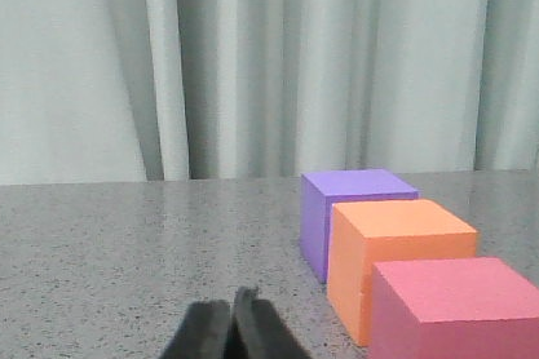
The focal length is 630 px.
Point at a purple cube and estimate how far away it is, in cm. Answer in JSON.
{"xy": [323, 189], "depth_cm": 40.4}
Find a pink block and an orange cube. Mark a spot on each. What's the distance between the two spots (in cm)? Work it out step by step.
Pink block: pixel (467, 353), depth ≈ 23.9 cm
Orange cube: pixel (372, 231), depth ≈ 32.0 cm
Gap across the image ≈ 4.4 cm
Depth gap = 32.0 - 23.9 = 8.1 cm
Total distance = √(gap across the image² + depth gap²) = √(4.4² + 8.1²) = 9.2 cm
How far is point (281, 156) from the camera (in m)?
0.687
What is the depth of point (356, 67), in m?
0.658
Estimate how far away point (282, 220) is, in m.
0.528
